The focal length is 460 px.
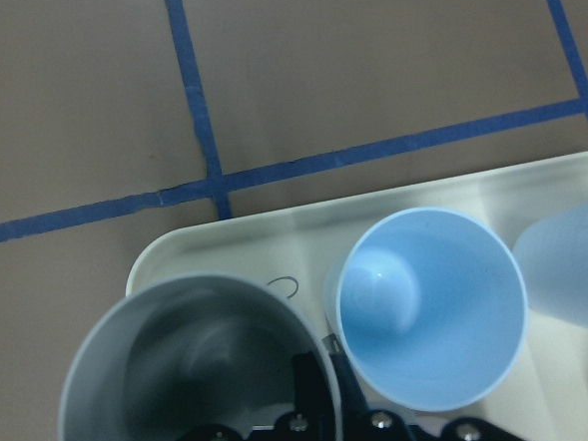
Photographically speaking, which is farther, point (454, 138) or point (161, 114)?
point (454, 138)

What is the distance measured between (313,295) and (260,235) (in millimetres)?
43

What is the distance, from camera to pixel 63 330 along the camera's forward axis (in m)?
0.232

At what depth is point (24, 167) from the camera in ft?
0.784

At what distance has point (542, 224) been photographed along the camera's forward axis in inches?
9.45

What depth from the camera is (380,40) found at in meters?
0.277

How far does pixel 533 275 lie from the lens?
0.231 meters

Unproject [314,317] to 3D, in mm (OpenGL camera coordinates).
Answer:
(11, -52, -248)

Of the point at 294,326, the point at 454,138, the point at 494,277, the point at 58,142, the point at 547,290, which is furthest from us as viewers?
the point at 454,138

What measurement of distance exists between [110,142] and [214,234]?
0.247 ft

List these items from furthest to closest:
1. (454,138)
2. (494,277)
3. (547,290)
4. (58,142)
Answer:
(454,138), (58,142), (547,290), (494,277)

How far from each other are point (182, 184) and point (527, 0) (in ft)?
0.807

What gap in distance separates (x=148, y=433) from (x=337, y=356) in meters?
0.078

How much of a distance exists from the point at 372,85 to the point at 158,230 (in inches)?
5.84

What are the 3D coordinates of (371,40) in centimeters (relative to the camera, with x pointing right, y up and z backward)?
(4.6, 10.7, -27.6)

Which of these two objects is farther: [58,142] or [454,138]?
[454,138]

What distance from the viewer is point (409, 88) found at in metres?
0.276

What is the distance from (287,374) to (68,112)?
0.178 m

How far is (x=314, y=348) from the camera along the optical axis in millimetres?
149

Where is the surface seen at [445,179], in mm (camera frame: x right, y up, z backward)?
(88, 24, -270)

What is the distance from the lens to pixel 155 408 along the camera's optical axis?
0.590 ft

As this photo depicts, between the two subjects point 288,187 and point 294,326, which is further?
point 288,187

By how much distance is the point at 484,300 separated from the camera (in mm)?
201
